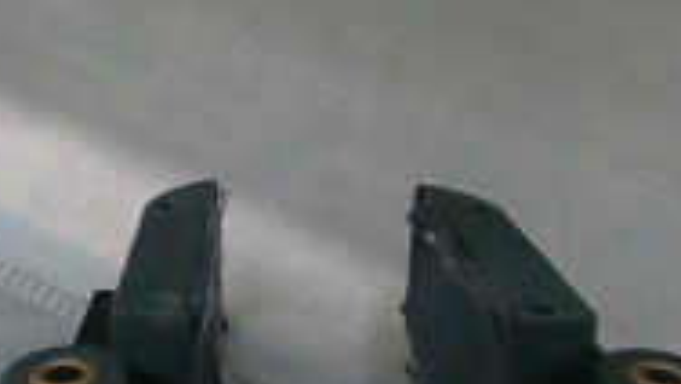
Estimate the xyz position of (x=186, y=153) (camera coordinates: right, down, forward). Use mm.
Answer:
(-24, -6, 120)

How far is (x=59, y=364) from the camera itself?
0.066 m

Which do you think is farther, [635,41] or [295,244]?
[635,41]

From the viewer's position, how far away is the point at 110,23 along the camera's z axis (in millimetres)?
142

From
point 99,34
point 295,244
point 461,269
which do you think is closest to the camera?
point 461,269

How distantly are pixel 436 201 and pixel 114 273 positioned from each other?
0.139ft

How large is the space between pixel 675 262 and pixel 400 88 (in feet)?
0.163

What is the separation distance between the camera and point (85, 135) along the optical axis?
12.1 centimetres

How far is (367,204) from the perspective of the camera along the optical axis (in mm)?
114

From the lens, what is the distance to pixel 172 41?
139 mm

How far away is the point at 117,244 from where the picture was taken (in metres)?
0.105

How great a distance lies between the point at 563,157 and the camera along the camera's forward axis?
125 millimetres

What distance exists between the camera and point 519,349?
0.071m

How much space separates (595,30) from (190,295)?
108 millimetres

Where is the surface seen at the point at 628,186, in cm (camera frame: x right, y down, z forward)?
(4.2, -0.1, 12.2)

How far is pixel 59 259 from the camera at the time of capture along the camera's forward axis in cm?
10.3

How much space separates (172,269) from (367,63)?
7.4cm

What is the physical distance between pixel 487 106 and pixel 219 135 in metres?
0.044

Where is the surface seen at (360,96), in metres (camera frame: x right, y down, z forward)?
(0.003, -0.016, 0.133)

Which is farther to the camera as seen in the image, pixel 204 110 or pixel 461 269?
pixel 204 110

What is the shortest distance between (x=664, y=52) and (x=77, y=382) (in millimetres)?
121

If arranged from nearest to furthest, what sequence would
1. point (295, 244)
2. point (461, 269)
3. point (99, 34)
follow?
point (461, 269)
point (295, 244)
point (99, 34)

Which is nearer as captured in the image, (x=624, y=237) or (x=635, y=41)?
(x=624, y=237)
